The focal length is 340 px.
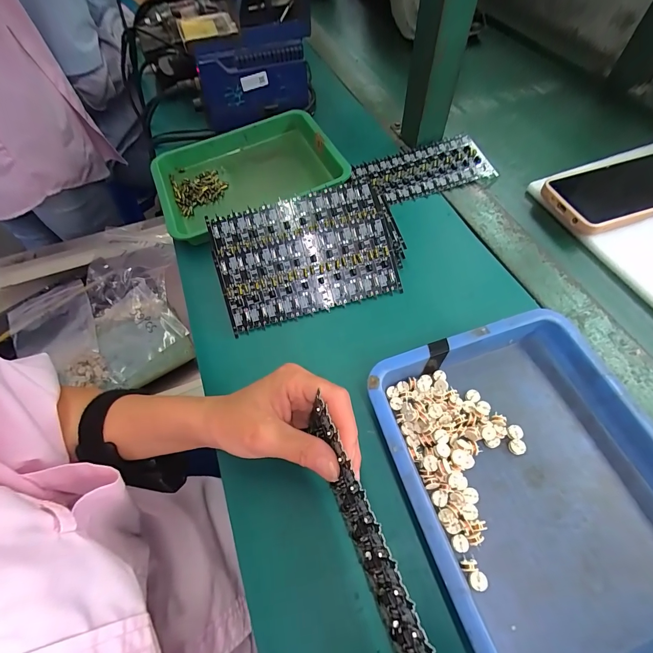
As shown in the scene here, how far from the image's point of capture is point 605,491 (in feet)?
0.747

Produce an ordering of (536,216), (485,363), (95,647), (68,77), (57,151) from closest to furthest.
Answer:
1. (95,647)
2. (485,363)
3. (536,216)
4. (57,151)
5. (68,77)

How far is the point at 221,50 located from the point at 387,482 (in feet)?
1.686

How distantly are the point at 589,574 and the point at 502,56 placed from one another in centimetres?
82.4

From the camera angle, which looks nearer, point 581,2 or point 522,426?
point 522,426

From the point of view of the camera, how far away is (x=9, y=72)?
441 millimetres

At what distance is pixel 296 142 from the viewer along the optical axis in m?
0.457

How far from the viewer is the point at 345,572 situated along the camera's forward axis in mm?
217

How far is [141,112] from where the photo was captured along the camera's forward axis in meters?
0.578

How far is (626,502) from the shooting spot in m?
0.226

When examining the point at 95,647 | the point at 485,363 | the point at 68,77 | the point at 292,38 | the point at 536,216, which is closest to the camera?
the point at 95,647

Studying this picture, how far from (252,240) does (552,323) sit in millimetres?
270

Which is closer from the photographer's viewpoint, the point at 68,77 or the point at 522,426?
the point at 522,426

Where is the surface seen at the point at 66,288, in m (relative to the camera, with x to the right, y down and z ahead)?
(-0.434, -0.063, 0.562)

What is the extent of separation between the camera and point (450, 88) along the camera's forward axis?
38.4 cm

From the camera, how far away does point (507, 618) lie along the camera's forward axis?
0.199 metres

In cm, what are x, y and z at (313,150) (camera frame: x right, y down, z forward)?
(-1.6, -22.7, 43.3)

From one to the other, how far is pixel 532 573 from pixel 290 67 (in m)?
0.582

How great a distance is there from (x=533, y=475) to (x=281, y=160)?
44.6 cm

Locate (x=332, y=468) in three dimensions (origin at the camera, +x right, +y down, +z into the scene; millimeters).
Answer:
(3, 79, 188)

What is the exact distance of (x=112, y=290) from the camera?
0.572 m

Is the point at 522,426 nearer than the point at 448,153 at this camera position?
Yes

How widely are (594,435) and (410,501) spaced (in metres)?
0.154
